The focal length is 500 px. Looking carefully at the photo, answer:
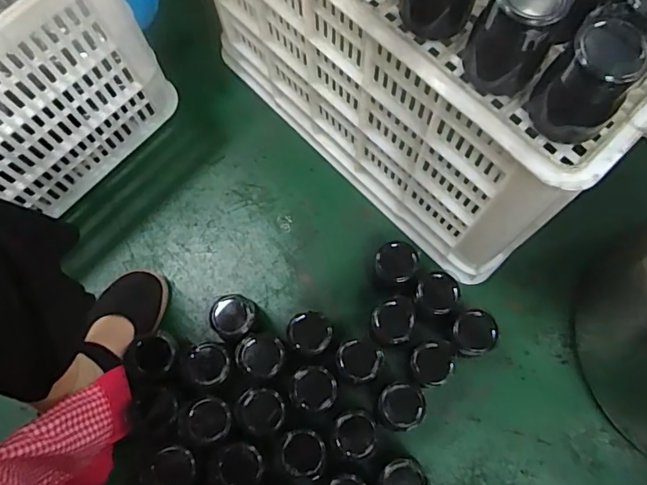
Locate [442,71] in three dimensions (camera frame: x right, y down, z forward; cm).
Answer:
(11.3, -16.2, 46.9)

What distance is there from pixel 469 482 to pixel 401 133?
47.0 centimetres

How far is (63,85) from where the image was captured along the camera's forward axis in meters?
0.657

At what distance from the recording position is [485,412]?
69.2 centimetres

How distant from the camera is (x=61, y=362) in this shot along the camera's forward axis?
0.568 m

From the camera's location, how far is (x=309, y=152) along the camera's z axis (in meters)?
0.828

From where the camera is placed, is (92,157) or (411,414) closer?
(411,414)

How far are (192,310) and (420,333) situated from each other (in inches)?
13.57

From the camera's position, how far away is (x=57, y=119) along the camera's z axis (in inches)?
27.42

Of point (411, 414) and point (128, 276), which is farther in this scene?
point (128, 276)

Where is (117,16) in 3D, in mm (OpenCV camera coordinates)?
(-266, -292, 661)

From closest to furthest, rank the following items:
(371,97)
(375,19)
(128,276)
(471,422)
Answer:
1. (375,19)
2. (371,97)
3. (471,422)
4. (128,276)

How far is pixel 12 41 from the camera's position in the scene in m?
0.562

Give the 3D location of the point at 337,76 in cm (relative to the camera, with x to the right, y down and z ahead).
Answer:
(1.7, -20.4, 61.5)

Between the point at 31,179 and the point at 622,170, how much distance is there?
37.01 inches

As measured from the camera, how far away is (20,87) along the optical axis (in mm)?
621

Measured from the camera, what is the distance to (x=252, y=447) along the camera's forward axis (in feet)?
2.112

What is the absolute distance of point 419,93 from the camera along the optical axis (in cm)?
51.4

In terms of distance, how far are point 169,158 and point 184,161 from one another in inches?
1.00

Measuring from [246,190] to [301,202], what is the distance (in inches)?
3.60

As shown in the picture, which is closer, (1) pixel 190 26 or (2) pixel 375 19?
(2) pixel 375 19

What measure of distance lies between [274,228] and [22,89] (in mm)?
374

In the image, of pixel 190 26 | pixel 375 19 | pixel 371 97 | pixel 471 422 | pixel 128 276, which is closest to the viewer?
pixel 375 19
